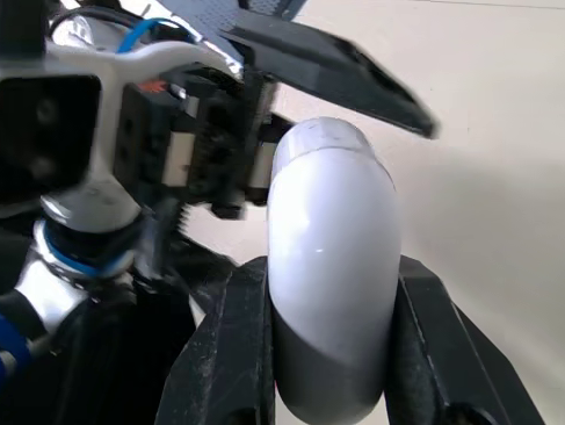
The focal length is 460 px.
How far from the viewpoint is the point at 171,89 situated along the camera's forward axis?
6.04 inches

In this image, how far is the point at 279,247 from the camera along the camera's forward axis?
0.07 meters

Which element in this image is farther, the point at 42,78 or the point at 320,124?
the point at 42,78

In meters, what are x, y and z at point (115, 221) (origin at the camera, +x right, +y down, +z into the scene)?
(-0.103, 0.006, 0.276)

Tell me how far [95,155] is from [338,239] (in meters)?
0.12

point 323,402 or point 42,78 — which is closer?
point 323,402

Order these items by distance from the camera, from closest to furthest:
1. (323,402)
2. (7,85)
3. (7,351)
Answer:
(323,402) < (7,85) < (7,351)

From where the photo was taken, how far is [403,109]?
11.0 centimetres

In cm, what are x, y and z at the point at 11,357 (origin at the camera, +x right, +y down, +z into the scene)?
(-20.0, 10.6, 32.5)

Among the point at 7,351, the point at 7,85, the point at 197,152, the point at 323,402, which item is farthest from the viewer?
the point at 7,351

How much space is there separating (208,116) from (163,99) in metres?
0.02

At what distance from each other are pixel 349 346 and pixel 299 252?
0.02 meters

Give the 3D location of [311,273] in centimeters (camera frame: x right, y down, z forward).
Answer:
(0.4, 0.9, 6.6)

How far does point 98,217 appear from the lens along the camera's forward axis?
10.59 inches

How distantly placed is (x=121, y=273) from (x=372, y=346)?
27.8 cm

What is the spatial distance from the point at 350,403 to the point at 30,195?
4.46 inches

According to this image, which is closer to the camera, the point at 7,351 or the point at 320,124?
the point at 320,124

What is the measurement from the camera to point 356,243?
0.07 m

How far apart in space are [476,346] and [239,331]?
0.112 feet

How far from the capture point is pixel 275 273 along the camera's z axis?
70 millimetres

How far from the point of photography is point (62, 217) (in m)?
0.27

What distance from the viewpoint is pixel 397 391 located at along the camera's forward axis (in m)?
0.07

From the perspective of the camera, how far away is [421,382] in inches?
2.41
